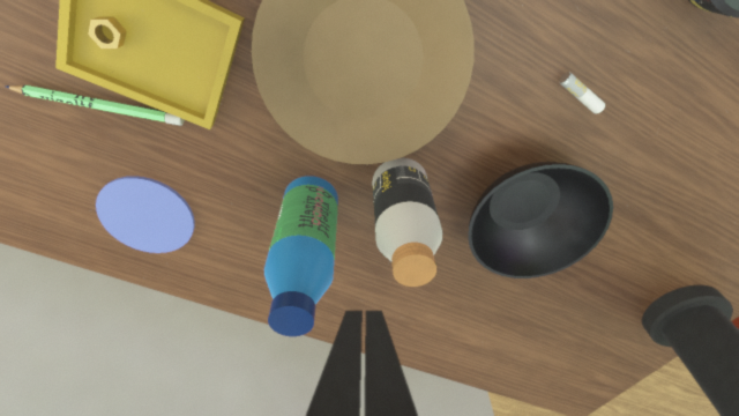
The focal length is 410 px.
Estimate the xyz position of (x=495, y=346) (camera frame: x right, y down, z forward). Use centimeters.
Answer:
(16.1, 17.6, 51.9)

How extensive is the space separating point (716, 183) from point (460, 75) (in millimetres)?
283

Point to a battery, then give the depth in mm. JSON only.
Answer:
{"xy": [582, 93], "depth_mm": 322}

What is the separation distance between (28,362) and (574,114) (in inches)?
26.38

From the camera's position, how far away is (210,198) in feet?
1.250

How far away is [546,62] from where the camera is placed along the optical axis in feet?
1.044

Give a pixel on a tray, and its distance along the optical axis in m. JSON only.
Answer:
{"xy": [155, 52], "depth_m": 0.303}

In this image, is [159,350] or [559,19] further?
[159,350]

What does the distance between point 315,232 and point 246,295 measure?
194 millimetres

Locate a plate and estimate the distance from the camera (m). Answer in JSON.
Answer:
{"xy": [363, 73], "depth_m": 0.315}

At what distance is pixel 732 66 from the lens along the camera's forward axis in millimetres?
324

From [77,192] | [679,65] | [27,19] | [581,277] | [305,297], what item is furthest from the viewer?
[581,277]

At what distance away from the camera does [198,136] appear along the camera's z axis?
1.135ft

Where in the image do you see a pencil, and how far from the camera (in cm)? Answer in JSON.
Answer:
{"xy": [96, 104], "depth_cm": 32.0}

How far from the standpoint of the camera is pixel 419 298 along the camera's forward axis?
1.528 feet

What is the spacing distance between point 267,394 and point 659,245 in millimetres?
553

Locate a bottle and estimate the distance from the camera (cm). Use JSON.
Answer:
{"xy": [407, 221], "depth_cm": 29.1}

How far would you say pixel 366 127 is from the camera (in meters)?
0.337

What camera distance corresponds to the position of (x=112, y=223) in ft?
1.279

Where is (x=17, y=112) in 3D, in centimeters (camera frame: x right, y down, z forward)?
(-28.4, -7.7, 33.0)

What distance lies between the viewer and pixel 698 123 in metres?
0.351

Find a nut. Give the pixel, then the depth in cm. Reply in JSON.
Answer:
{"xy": [102, 37], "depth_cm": 29.2}

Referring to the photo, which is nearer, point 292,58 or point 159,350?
point 292,58
